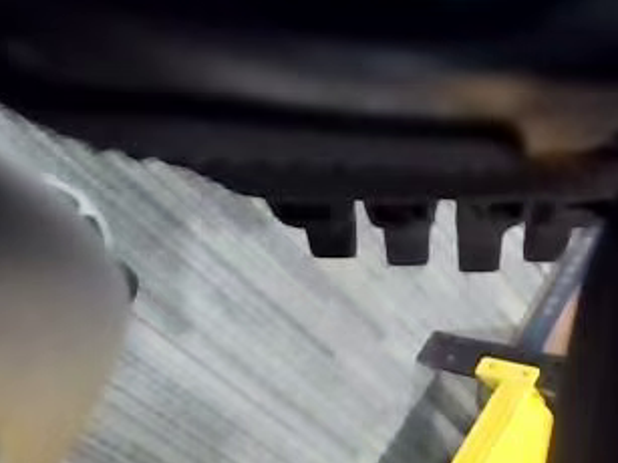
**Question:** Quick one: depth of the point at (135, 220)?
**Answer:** 27 inches

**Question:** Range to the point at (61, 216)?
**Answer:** 5 inches

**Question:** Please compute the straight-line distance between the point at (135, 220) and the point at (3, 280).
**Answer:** 23 inches

